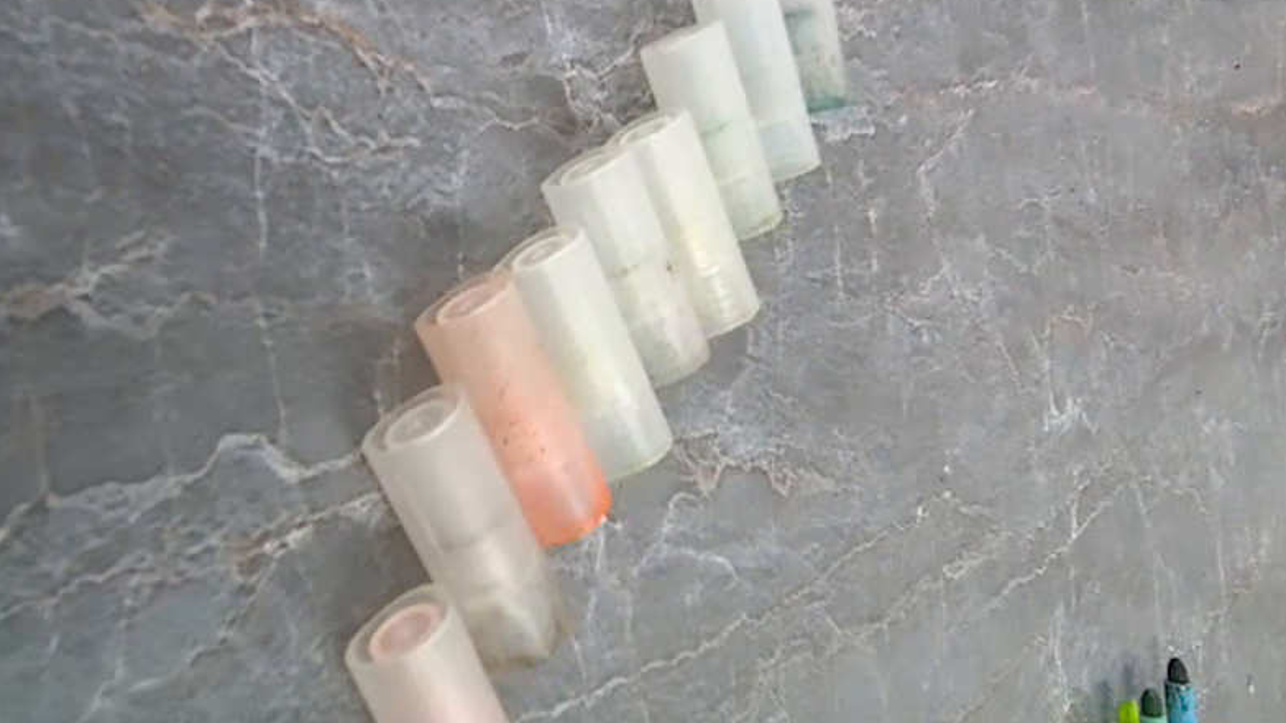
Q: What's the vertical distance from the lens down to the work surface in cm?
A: The camera is at 13.0 centimeters.
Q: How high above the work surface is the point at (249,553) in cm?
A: It's 0.0 centimeters up.
